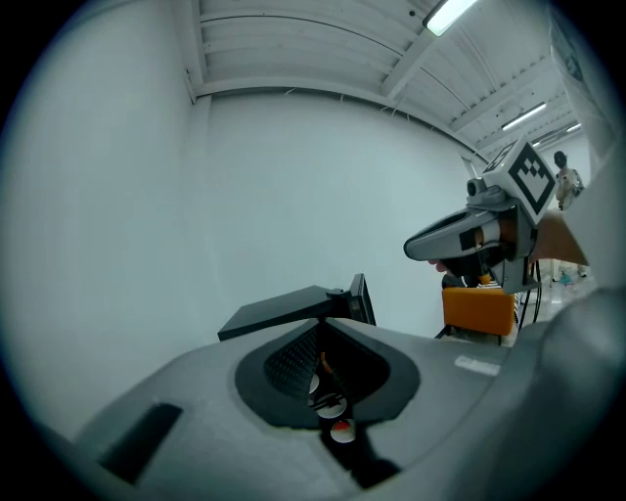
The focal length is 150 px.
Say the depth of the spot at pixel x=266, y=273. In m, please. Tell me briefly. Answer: In camera coordinates, the spot at pixel x=266, y=273 has a depth of 0.778 metres.
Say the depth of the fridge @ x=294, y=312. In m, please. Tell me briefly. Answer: In camera coordinates, the fridge @ x=294, y=312 has a depth of 0.378 metres.
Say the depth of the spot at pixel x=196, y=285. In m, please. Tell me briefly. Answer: In camera coordinates, the spot at pixel x=196, y=285 has a depth of 0.644 metres.
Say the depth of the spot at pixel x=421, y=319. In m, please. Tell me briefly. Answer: In camera coordinates, the spot at pixel x=421, y=319 has a depth of 1.046 metres.
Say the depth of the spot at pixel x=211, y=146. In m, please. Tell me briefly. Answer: In camera coordinates, the spot at pixel x=211, y=146 has a depth of 0.761 metres.
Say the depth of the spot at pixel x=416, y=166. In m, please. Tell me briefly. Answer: In camera coordinates, the spot at pixel x=416, y=166 has a depth of 1.280 metres.
